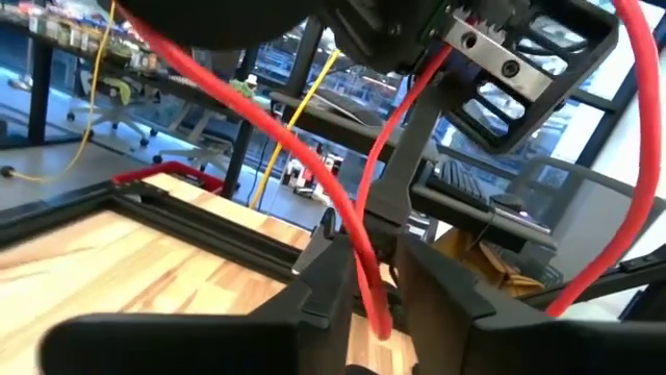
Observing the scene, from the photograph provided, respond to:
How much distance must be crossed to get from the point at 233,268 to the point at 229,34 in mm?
411

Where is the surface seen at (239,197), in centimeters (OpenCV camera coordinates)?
(-71.4, 4.8, 249.7)

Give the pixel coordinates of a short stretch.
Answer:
(380, 325)

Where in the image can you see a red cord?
(366,273)

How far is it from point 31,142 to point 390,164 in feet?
9.12

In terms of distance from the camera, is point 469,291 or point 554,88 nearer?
point 469,291

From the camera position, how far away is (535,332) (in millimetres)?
39

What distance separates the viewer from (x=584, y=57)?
0.370ft

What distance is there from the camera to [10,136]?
214.8 cm

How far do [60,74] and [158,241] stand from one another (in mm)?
3511

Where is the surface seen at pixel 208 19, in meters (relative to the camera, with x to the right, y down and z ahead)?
(-0.032, -0.043, 0.084)

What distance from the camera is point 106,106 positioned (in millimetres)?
2839

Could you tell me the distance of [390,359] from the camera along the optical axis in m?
0.40

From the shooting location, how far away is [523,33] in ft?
0.42

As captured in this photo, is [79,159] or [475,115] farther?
[79,159]

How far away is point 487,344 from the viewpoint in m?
0.05

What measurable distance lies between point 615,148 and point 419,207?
2954 mm

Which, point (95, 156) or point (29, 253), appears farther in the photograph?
point (95, 156)

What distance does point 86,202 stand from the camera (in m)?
0.45
